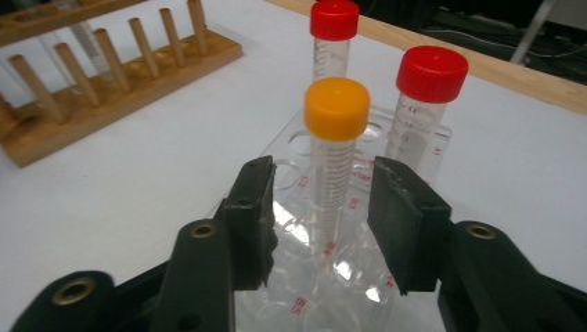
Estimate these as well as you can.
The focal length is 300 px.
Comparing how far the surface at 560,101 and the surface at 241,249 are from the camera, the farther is the surface at 560,101.
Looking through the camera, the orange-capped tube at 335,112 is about 8.9 cm away.
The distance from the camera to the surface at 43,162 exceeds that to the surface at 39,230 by 4.4 cm.
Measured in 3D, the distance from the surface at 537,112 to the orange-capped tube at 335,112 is 28.1 cm.
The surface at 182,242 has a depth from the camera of 6.6 cm.
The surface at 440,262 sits 7.5 cm from the camera.
